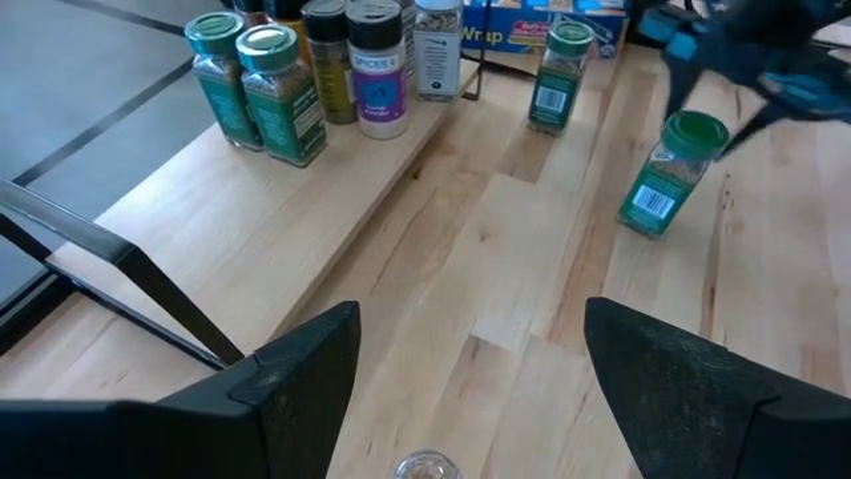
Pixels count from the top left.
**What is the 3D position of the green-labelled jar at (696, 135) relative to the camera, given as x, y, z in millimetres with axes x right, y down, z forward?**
[202, -82, 322]

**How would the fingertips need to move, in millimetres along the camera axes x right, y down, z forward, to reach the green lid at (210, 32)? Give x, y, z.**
[-174, -177, 211]

